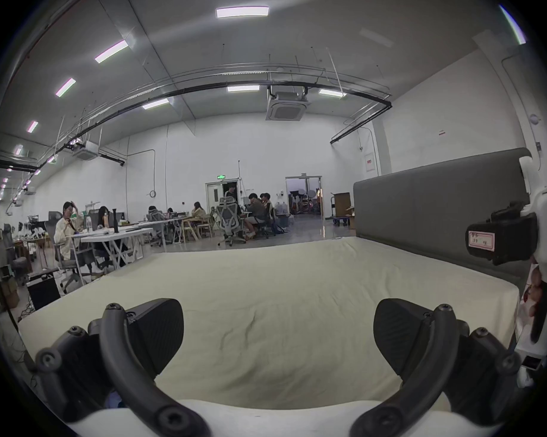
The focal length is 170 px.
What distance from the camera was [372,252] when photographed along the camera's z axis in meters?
0.963

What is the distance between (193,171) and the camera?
675.4 centimetres

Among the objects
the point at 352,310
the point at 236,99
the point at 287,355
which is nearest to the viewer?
the point at 287,355

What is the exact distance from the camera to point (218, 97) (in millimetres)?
5376

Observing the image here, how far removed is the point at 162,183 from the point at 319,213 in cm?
749.5

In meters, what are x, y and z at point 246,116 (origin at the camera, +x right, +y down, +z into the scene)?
(-1.252, -4.741, 6.870)

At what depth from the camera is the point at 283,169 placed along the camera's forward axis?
7.307 meters

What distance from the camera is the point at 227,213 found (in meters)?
3.832

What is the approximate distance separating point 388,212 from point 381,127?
813.0cm

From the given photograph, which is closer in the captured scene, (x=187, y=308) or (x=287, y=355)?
(x=287, y=355)

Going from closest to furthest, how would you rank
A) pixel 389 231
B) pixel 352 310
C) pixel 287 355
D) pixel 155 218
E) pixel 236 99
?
1. pixel 287 355
2. pixel 352 310
3. pixel 389 231
4. pixel 155 218
5. pixel 236 99

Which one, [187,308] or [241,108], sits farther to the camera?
[241,108]

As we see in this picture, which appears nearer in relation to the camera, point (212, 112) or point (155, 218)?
point (155, 218)

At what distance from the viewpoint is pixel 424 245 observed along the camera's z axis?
711 mm

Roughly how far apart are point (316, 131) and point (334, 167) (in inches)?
78.11

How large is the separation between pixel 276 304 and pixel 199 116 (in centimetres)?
842.8

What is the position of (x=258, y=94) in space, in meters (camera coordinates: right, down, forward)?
(-0.631, -4.905, 5.538)

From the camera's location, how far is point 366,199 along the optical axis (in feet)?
4.197

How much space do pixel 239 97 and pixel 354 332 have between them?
7.546m

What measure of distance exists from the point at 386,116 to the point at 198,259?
9.037 metres

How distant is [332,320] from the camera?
16.46 inches

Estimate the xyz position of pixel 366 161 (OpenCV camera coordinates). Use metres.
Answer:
(4.679, -2.872, 7.346)

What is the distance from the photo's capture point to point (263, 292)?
64.7 centimetres
